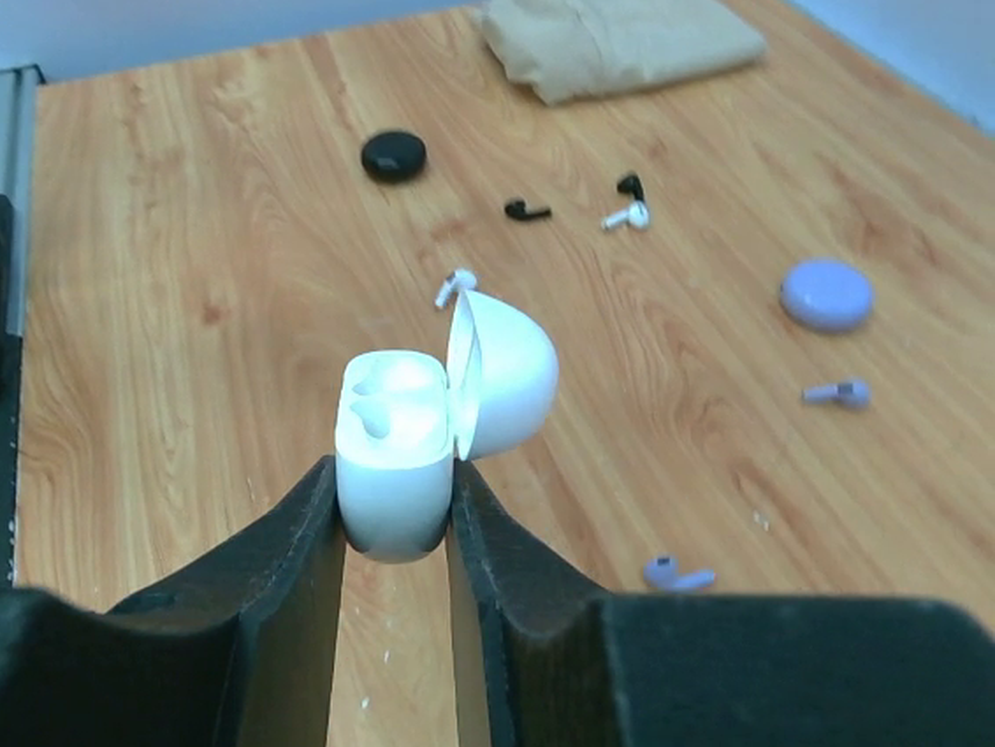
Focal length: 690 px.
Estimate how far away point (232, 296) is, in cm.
43.9
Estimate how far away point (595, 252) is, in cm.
45.4
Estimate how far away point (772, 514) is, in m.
0.33
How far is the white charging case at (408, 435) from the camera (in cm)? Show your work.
Physical size ≈ 4.7 cm
Edges: (341, 513), (517, 312)
Size in the image = sqrt((517 - 341)^2 + (513 - 312)^2) = 267 px
Depth = focal length * physical size / size in the image = 690 * 4.7 / 267 = 12.1 cm
